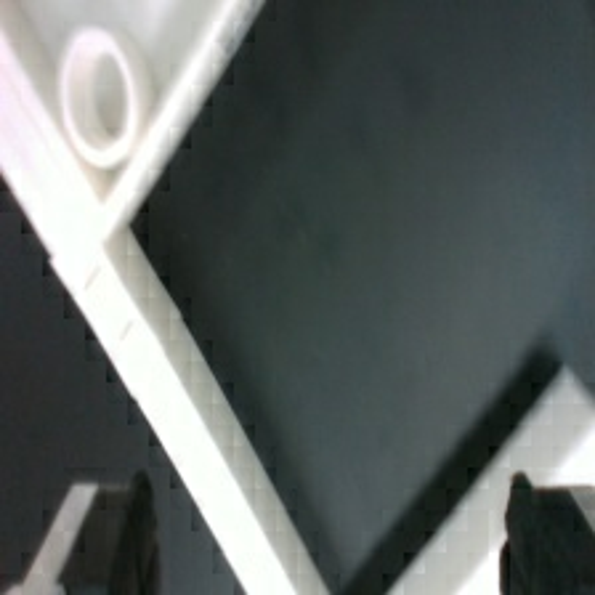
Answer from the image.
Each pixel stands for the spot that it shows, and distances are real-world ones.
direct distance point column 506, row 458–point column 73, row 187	232 mm.
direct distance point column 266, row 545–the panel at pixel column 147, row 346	82 mm.
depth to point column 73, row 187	189 mm.
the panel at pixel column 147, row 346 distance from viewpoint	201 mm.
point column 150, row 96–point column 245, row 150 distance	47 mm.
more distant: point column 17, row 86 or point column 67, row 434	Point column 67, row 434.
